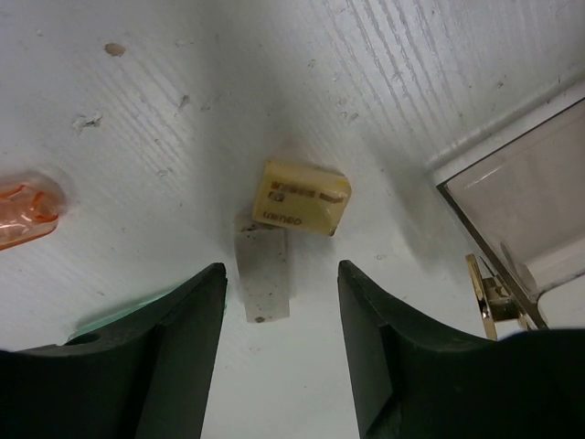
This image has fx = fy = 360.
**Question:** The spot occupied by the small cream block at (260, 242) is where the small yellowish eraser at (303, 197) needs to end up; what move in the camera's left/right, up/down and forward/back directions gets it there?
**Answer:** left by 1.6 centimetres; down by 1.7 centimetres; forward by 1.3 centimetres

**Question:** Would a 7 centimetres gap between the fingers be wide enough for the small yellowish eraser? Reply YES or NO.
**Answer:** YES

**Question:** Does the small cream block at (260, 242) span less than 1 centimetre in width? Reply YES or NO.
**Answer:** NO

